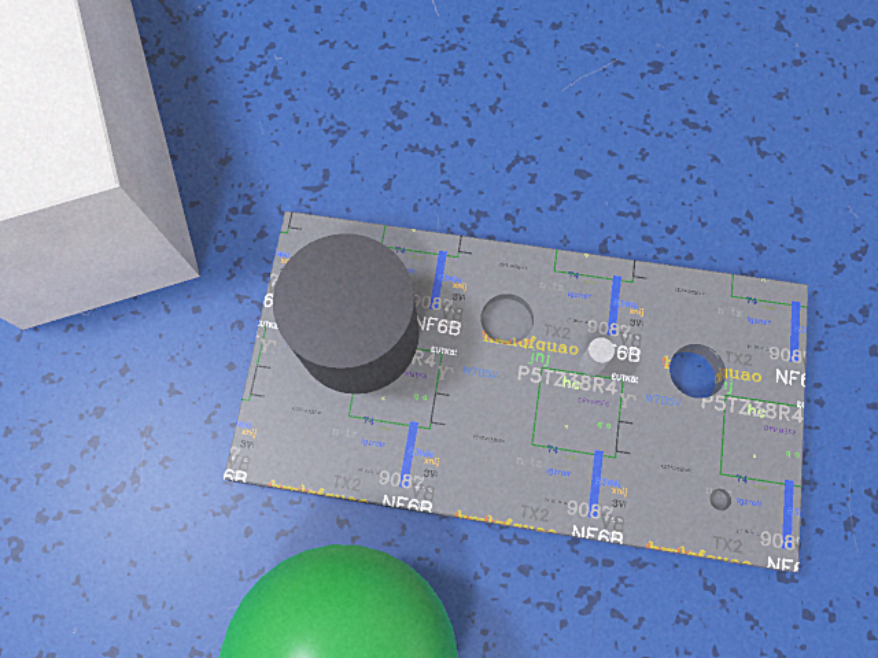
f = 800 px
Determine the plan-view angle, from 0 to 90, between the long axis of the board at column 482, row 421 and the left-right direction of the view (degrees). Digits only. 9
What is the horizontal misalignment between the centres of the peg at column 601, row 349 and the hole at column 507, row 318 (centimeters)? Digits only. 3.2
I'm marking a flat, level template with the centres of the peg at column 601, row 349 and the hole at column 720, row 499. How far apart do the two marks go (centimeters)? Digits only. 6.0
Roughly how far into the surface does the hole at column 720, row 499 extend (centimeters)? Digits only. 0.4
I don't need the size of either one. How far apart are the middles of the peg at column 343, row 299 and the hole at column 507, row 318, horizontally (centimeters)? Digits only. 5.2
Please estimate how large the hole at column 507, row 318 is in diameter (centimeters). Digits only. 1.8
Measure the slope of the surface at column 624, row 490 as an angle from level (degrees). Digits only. 0
